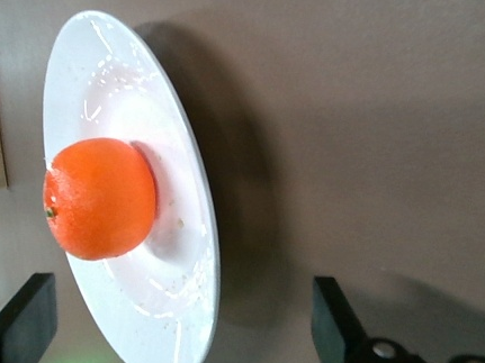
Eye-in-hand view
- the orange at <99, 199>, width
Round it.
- 7 cm.
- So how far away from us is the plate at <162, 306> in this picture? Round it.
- 26 cm.
